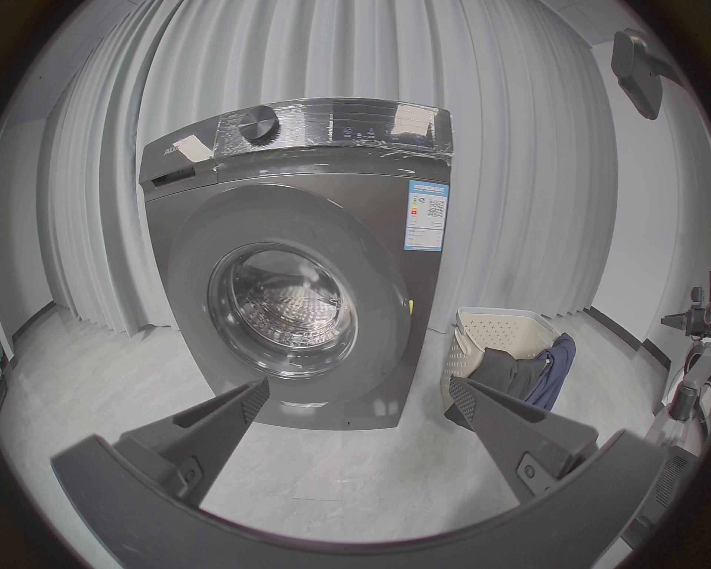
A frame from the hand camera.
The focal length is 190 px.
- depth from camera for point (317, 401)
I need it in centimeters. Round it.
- 40 centimeters.
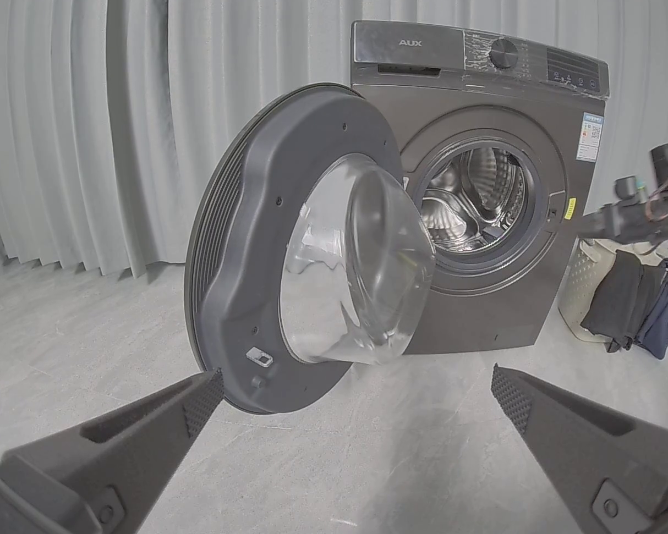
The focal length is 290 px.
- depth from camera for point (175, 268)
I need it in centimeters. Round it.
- 127 centimeters.
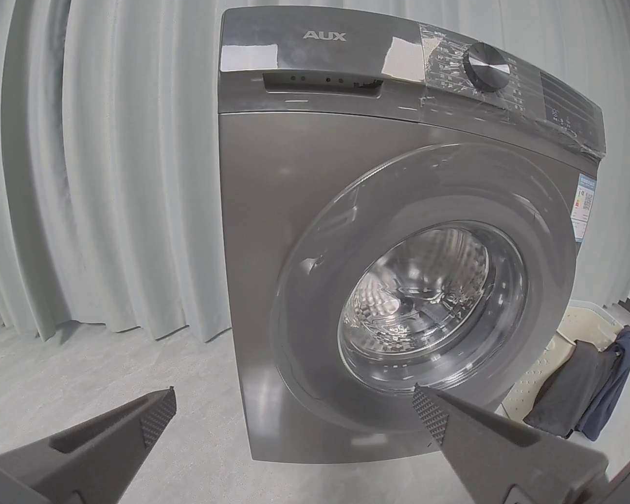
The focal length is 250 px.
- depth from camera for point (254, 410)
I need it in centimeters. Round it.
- 40 centimeters.
